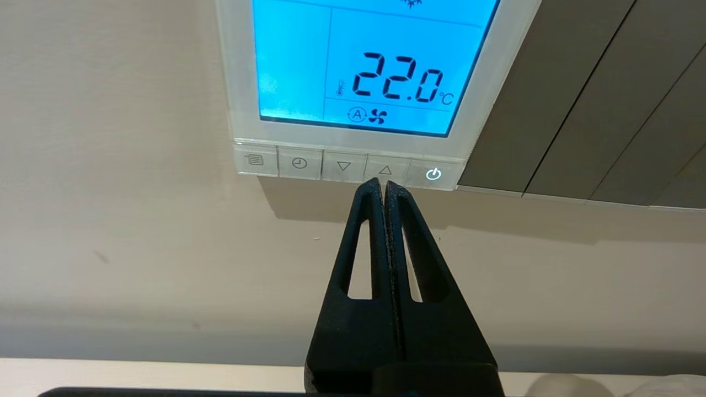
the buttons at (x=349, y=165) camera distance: 13.4 cm
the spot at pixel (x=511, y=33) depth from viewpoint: 10.1 cm
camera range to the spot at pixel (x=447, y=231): 19.0 cm
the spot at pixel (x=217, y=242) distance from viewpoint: 19.6 cm
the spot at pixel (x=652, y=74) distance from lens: 11.3 cm
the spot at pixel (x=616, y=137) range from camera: 12.9 cm
